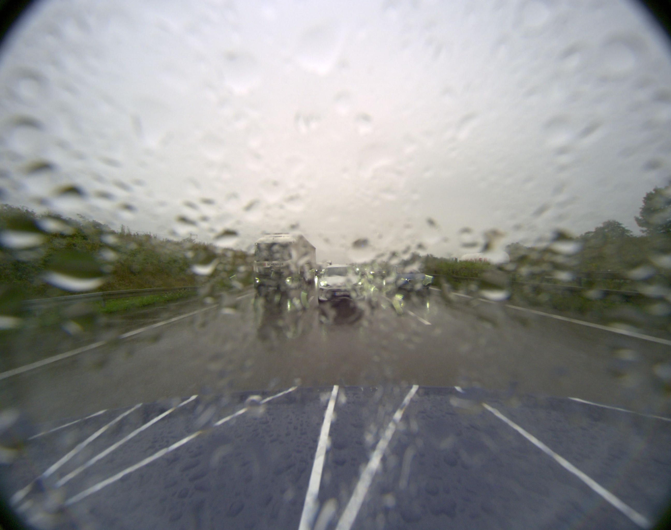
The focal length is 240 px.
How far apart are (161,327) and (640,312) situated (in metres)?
12.5

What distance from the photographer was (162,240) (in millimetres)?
24401

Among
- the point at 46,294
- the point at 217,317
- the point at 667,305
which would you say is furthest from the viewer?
the point at 46,294

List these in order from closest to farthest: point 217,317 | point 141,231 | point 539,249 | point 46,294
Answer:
point 217,317 → point 46,294 → point 141,231 → point 539,249

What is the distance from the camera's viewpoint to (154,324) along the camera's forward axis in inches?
296

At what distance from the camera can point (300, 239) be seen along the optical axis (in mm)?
17290

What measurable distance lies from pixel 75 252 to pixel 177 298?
7381mm

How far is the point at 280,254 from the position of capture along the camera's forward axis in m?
16.3

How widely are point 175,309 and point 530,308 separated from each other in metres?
16.5

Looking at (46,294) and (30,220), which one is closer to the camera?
(46,294)

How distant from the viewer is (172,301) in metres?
12.5

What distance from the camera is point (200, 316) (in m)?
8.31

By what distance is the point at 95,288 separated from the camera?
12487 millimetres

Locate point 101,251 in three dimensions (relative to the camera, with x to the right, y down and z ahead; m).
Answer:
(-15.35, -1.05, 15.37)

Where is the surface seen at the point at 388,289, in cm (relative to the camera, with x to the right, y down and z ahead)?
(330, 143, 1513)

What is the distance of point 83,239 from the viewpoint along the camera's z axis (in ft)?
51.1

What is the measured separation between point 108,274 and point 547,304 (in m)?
21.4

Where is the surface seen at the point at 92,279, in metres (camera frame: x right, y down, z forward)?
(-12.93, 0.64, 12.47)

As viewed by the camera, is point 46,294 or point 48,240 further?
point 48,240

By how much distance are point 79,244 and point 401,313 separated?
19.5 m

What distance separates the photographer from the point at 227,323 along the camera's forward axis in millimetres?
7219

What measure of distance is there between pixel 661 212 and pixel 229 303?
62.1 m

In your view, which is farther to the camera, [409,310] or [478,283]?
[478,283]
